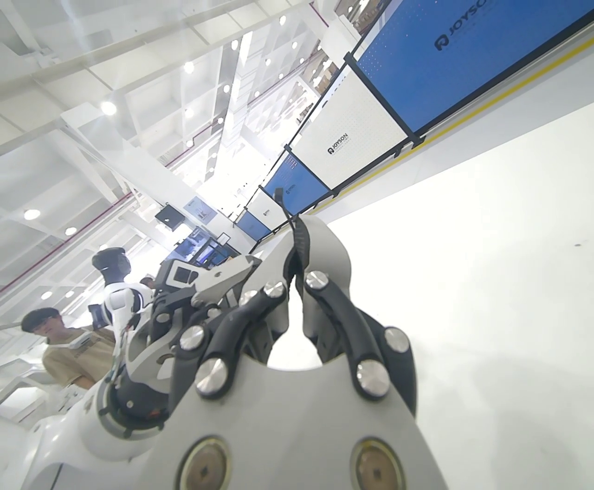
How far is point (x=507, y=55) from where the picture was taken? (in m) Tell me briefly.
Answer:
Around 1.53m.
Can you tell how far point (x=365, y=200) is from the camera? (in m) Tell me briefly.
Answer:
Point (x=365, y=200) sits about 2.32m away.
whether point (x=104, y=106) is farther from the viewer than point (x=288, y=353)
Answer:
Yes
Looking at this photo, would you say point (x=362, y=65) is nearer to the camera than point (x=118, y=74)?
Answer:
Yes
